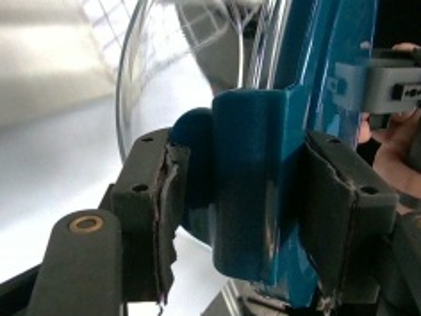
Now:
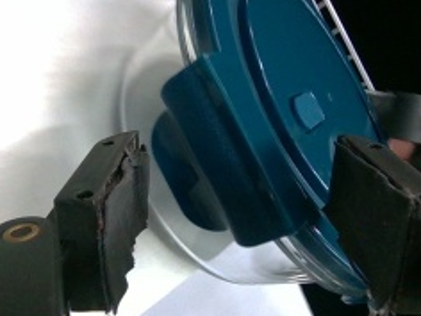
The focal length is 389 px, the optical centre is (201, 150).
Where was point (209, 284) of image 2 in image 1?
hidden
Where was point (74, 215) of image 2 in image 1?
on the gripper
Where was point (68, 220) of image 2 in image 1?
on the gripper
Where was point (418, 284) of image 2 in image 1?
on the gripper
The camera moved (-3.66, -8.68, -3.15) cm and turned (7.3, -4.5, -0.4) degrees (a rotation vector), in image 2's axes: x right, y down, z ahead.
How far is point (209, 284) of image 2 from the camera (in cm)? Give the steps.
Match in image 1: hidden, so can't triangulate
Depth by eye ~ 45.0 cm
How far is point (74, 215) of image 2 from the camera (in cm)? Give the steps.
Match in image 1: it moves with the camera, so can't triangulate
Depth by eye ~ 7.2 cm
